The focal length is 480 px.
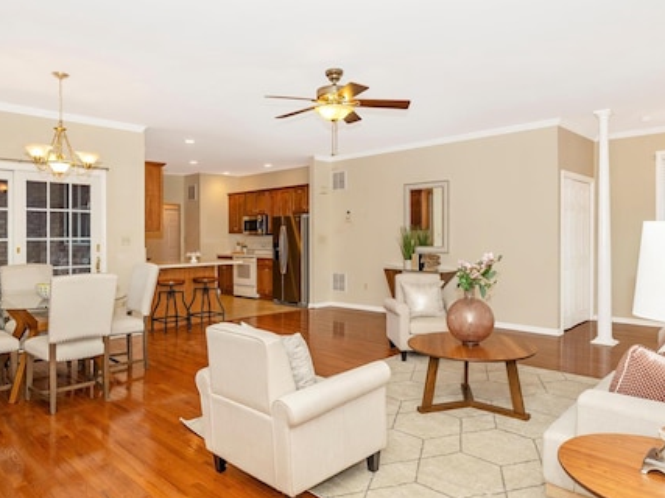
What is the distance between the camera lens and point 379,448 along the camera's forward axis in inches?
108

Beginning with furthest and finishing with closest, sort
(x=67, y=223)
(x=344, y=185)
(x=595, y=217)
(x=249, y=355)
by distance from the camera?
(x=344, y=185) > (x=595, y=217) > (x=67, y=223) > (x=249, y=355)

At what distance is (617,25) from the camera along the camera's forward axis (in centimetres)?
359

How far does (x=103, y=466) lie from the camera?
2.80 meters

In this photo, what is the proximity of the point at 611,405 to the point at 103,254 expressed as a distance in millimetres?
5695

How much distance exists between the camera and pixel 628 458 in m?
1.69

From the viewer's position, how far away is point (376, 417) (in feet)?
8.88

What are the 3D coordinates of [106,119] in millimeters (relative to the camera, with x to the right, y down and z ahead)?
(-2785, -1597, 5925)

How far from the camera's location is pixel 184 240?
1153 centimetres

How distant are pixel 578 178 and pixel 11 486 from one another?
7.12 meters

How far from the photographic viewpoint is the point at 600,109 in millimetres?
5888

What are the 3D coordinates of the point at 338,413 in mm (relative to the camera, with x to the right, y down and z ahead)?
(30, 848, 2483)

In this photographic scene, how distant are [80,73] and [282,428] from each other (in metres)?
3.77

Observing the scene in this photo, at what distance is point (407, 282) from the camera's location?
5.42 meters

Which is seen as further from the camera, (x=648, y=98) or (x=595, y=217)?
(x=595, y=217)

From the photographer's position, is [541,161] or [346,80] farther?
[541,161]

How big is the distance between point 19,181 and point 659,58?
6.52m

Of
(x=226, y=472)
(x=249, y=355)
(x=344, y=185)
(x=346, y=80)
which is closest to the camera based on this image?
(x=249, y=355)

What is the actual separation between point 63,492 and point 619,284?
7.33m

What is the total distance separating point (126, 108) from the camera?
5480 mm

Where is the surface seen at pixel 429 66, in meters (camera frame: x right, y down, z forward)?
(0.85, -1.61, 4.34)

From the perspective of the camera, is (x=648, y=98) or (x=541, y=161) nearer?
(x=648, y=98)

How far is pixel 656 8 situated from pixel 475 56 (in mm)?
1252
